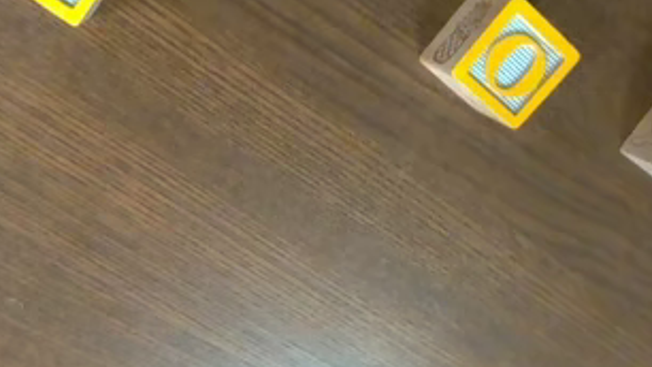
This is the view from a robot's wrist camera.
Depth reading at pixel <124, 109>? Reply in plain English.
Pixel <124, 109> lies at roughly 23.2 centimeters from the camera.
Tell me how far into the scene pixel <167, 60> sits, measured from the camera. Reply in plain English.
Along the camera's viewing axis, pixel <167, 60> is 23.0 centimeters out.
From the viewpoint of this shot, is pixel <361, 99> under 12 centimeters away?
no
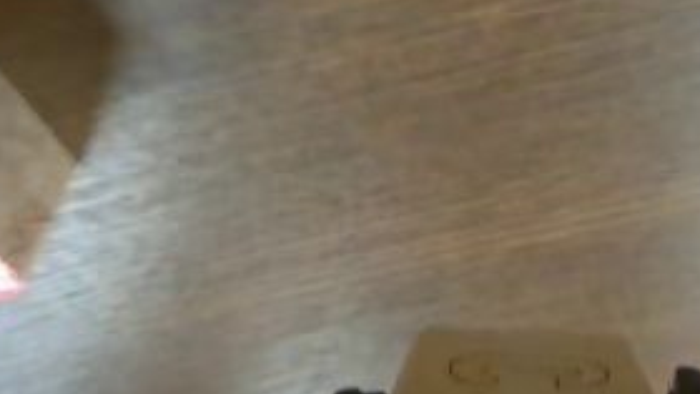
Depth reading at pixel <620, 372>? Reply in plain English.
Pixel <620, 372> lies at roughly 9.6 centimeters from the camera.
Tell me how far into the scene pixel <615, 101> sits, measured from the camera. Reply in plain English.
Along the camera's viewing axis, pixel <615, 101> is 14.9 centimeters out.
From the viewpoint of this shot, is pixel <144, 214> under 40 centimeters away?
yes
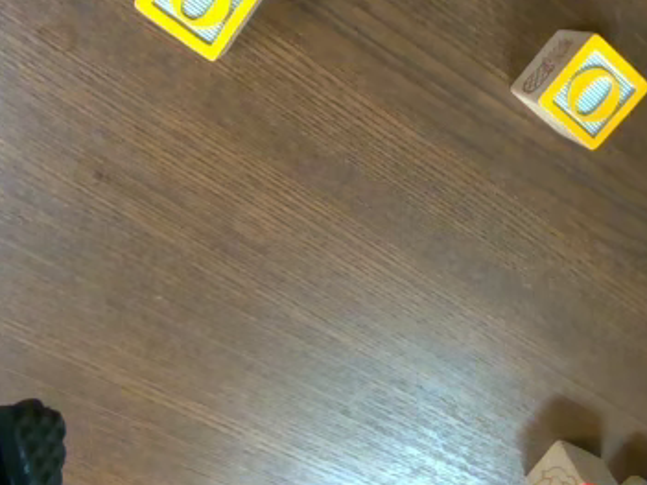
Depth reading at pixel <507, 159>? Reply in plain English.
Pixel <507, 159> lies at roughly 24.5 centimeters from the camera.
Tell me how far into the scene pixel <434, 17> sits, measured from the camera. Reply in plain English.
Along the camera's viewing axis, pixel <434, 17> is 22.3 centimeters out.
From the viewpoint of this shot, is pixel <297, 21> under 17 centimeters away?
no
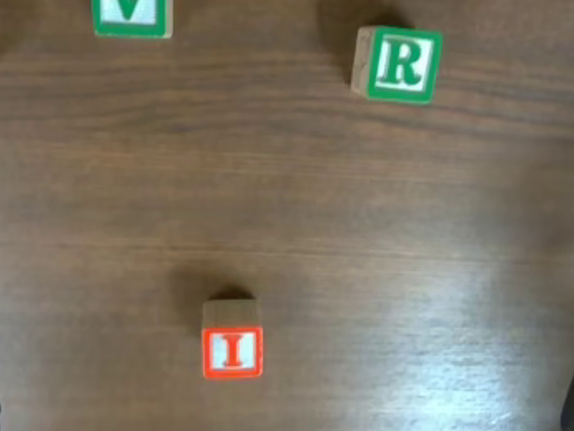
Depth reading at pixel <44, 368>? Reply in plain English.
Pixel <44, 368> lies at roughly 30.0 centimeters from the camera.
Tell me how far into the scene pixel <318, 100> sits, measured from the camera. Reply in plain English.
Along the camera's viewing axis, pixel <318, 100> is 27.0 centimeters out.
From the viewpoint of this shot, is pixel <303, 0> under 40 centimeters away?
yes
